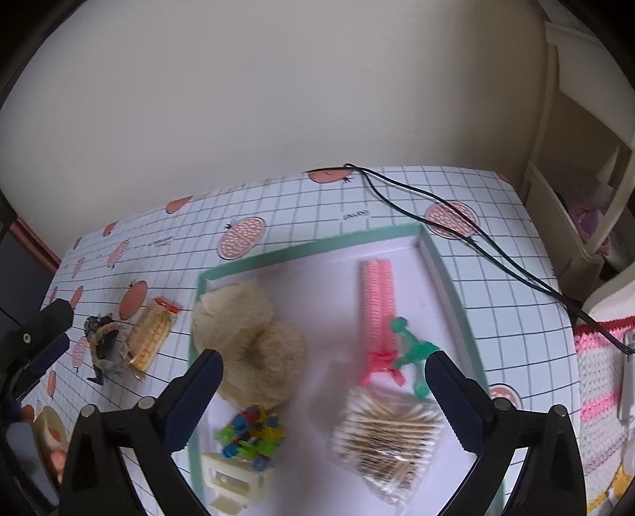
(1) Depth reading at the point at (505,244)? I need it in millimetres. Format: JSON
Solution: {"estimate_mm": 215}
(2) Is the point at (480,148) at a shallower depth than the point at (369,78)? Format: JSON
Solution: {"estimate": false}
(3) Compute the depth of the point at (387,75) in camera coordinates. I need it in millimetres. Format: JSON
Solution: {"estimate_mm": 237}
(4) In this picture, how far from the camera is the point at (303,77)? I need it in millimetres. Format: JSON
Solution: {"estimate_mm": 252}
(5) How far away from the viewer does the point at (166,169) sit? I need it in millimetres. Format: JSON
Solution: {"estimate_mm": 369}
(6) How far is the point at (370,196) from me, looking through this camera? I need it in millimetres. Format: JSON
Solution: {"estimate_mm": 290}
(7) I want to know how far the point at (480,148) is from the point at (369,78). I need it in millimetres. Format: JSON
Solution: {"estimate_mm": 211}
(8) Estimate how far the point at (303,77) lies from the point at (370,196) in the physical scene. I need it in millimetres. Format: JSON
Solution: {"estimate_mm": 200}
